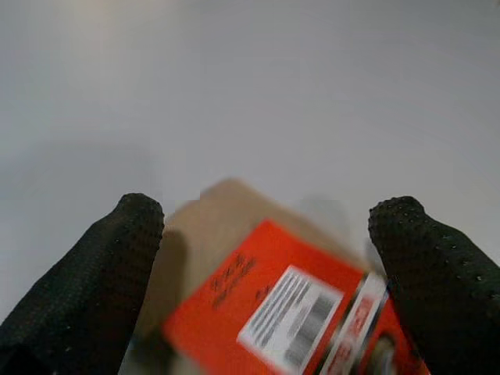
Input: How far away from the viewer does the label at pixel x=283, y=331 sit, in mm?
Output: 89 mm
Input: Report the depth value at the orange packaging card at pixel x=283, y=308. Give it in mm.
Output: 95 mm
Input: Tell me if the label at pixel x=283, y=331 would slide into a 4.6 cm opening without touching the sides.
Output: yes
